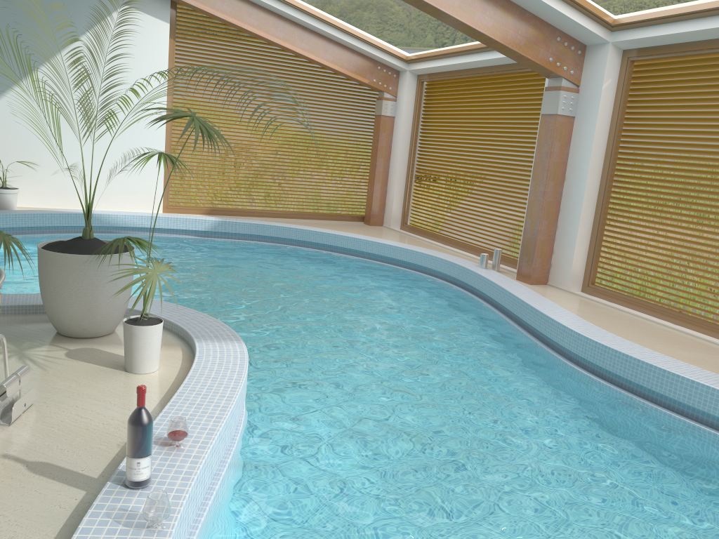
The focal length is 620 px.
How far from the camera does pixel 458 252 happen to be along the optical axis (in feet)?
33.5

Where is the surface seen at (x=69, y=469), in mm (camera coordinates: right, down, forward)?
(-1315, 907, 2826)

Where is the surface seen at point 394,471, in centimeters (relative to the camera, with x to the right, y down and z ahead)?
(21, 117, 360)

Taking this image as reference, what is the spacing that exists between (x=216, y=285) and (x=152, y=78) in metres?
5.03

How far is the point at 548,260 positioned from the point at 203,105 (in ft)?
22.9

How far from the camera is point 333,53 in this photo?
11.5m

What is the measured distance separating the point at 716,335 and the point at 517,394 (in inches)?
110

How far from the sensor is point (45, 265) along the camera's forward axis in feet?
14.2

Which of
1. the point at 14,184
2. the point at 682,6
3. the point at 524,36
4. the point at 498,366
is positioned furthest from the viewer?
the point at 14,184

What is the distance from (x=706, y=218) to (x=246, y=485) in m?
5.81

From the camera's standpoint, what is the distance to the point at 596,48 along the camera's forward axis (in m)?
7.58

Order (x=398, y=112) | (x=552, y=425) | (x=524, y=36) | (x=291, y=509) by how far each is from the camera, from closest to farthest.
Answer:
(x=291, y=509), (x=552, y=425), (x=524, y=36), (x=398, y=112)

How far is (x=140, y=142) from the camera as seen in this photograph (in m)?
10.8

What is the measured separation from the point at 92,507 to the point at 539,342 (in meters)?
4.98

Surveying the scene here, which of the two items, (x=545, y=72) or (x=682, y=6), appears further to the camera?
(x=545, y=72)

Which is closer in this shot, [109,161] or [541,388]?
[541,388]

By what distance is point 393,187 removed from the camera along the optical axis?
1234cm

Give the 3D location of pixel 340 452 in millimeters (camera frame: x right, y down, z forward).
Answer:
(-117, 1107, 3767)

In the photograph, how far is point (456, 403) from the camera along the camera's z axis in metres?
4.69

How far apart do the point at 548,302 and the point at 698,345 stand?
1.52m

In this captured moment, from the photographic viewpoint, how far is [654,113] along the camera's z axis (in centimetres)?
738

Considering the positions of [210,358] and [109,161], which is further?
[109,161]

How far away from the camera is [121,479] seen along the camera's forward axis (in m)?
2.64
